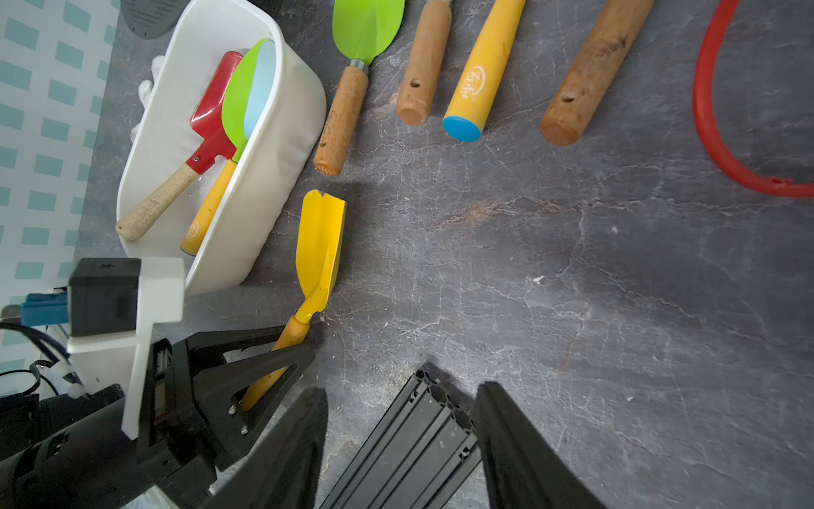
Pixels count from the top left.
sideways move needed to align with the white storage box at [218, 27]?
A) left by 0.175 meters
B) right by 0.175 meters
A
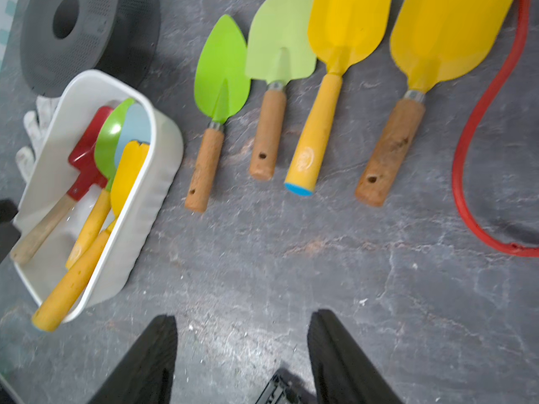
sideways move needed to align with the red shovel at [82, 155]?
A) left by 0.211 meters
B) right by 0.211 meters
A
